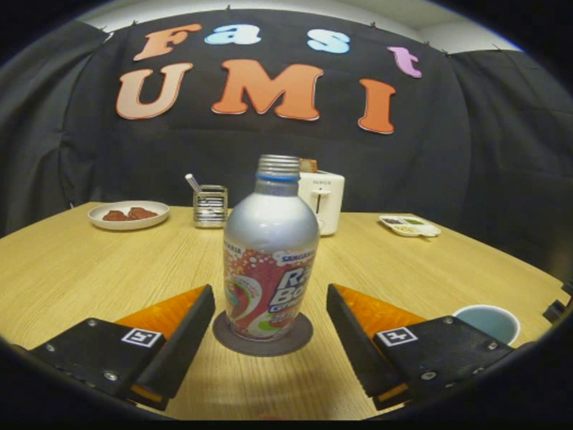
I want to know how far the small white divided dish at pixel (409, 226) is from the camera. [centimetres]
Close to 51.1 centimetres.
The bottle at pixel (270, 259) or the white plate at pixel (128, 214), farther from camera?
The white plate is farther.
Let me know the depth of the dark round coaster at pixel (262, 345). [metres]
0.167 metres from the camera.
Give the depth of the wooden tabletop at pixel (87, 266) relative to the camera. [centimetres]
The camera is 26.1 centimetres from the wooden tabletop at pixel (87, 266).
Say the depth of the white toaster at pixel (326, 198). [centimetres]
It's 46.8 centimetres away.
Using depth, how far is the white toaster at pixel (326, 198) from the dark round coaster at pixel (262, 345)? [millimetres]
365 millimetres or so.
